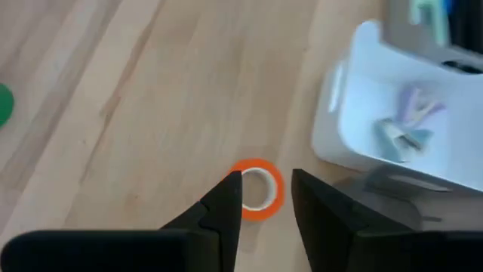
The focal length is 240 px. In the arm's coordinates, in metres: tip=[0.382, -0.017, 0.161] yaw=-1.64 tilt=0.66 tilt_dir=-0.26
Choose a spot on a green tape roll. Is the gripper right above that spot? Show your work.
Green tape roll: pixel (7, 101)
Spot straight below the gripper: (230, 196)
Gap right in the image ≈ -0.227 m
Gap up in the image ≈ 0.089 m
Image right, in the arm's axes = (cos(yaw), sin(yaw)) = (cos(-1.64), sin(-1.64)) = (-0.069, -0.998)
Image up, in the arm's axes = (-sin(yaw), cos(yaw)) = (0.998, -0.069)
Move = gap right × image right + gap up × image up = -0.227 × (-0.069, -0.998) + 0.089 × (0.998, -0.069) = (0.104, 0.220) m
Target = tip + move = (0.382, -0.017) + (0.104, 0.220) = (0.486, 0.203) m
Distance to move = √(0.104² + 0.220²) = 0.243 m
Lined up (within 0.02 m)? 0.243 ≥ 0.02, so no
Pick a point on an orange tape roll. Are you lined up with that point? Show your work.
Orange tape roll: pixel (260, 166)
Spot straight below the gripper: (230, 196)
Gap right in the image ≈ 0.027 m
Gap up in the image ≈ 0.029 m
Image right, in the arm's axes = (cos(yaw), sin(yaw)) = (cos(-1.64), sin(-1.64)) = (-0.069, -0.998)
Image up, in the arm's axes = (-sin(yaw), cos(yaw)) = (0.998, -0.069)
Move = gap right × image right + gap up × image up = 0.027 × (-0.069, -0.998) + 0.029 × (0.998, -0.069) = (0.027, -0.029) m
Target = tip + move = (0.382, -0.017) + (0.027, -0.029) = (0.409, -0.046) m
Distance to move = √(0.027² + (-0.029)²) = 0.040 m
Lined up (within 0.02 m)? 0.040 ≥ 0.02, so no
